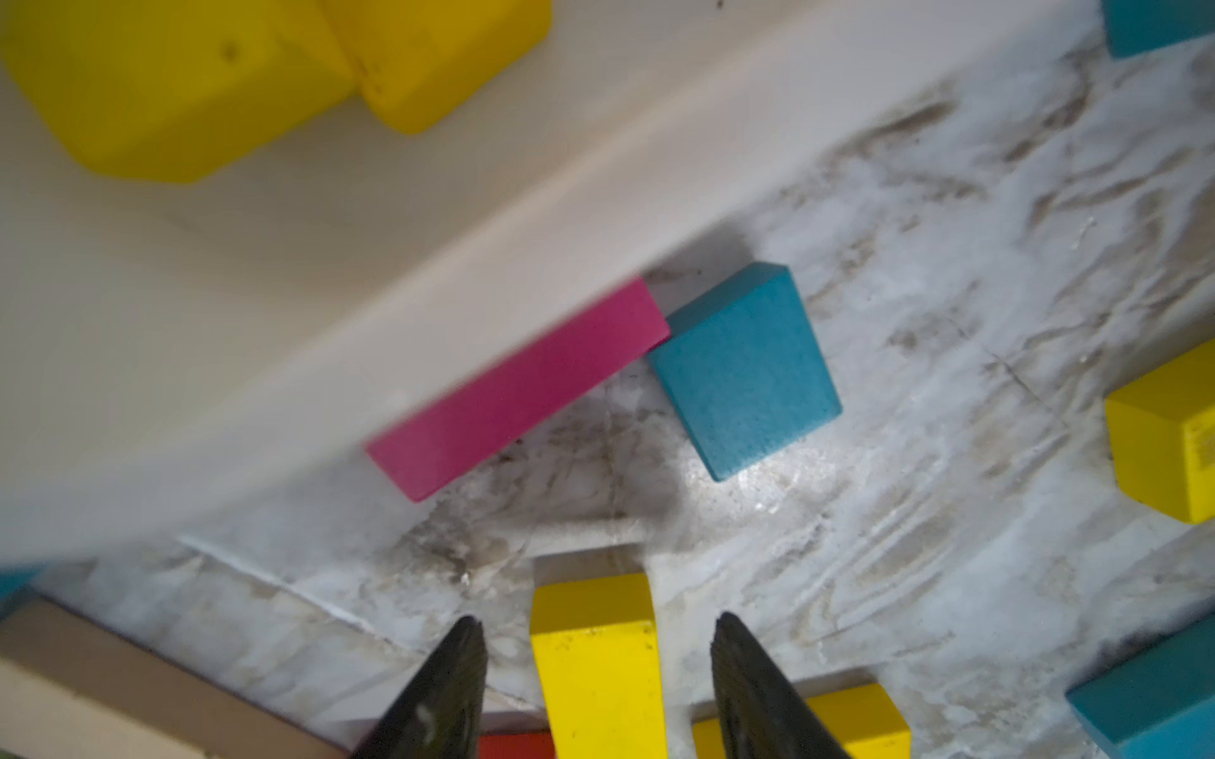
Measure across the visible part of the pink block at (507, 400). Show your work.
Actual size ≈ 5.7 cm
Endpoints: (388, 476), (657, 307)
Apparent size = √((657 − 388)² + (476 − 307)²) = 318 px
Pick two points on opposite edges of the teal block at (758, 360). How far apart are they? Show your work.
Actual size ≈ 2.7 cm
Endpoints: (674, 406), (812, 332)
Apparent size = √((812 − 674)² + (406 − 332)²) = 157 px
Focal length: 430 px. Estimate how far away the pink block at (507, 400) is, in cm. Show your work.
Distance from the camera = focal length × actual size ÷ apparent size = 430 × 5.7 ÷ 318 = 7.7 cm
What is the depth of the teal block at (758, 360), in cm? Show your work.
Distance from the camera = focal length × actual size ÷ apparent size = 430 × 2.7 ÷ 157 = 7.4 cm
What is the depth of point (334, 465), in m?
0.094
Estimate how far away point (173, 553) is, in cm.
10.0
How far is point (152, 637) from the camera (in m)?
0.108
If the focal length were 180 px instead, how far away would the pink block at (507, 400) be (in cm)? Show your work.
Distance from the camera = focal length × actual size ÷ apparent size = 180 × 5.7 ÷ 318 = 3.2 cm
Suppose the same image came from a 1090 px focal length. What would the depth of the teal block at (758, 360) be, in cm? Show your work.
Distance from the camera = focal length × actual size ÷ apparent size = 1090 × 2.7 ÷ 157 = 18.7 cm
